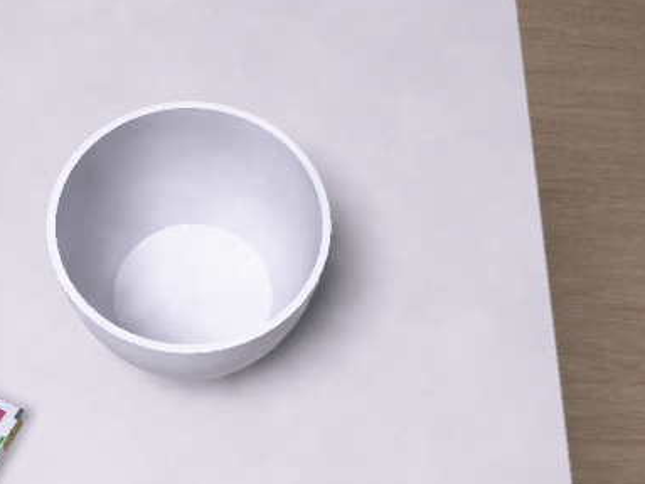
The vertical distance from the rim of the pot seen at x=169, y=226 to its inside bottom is 4 in.
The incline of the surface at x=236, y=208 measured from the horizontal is 71°.
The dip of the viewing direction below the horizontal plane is 63°.
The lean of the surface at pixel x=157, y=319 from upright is 90°.
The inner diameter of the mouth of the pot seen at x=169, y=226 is 6 in.
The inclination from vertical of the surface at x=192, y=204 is 21°.
